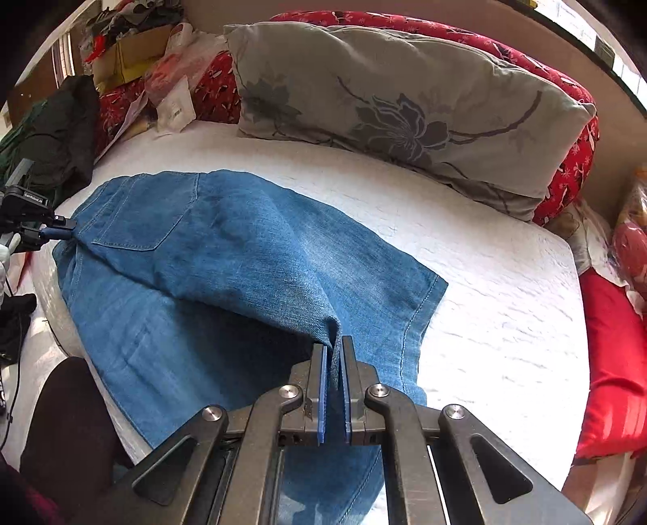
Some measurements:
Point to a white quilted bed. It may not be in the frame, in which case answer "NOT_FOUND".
x=485, y=283
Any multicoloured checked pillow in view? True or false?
false
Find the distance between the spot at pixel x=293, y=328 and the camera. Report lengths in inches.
5.7
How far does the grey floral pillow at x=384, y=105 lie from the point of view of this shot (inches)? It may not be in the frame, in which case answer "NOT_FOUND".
11.8
